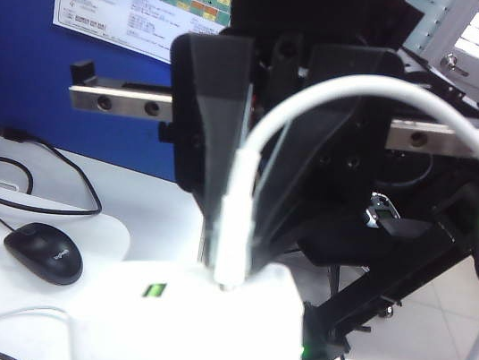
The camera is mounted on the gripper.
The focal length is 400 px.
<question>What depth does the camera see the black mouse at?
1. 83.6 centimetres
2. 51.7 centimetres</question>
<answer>2</answer>
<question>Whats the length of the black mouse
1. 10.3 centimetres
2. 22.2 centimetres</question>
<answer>1</answer>
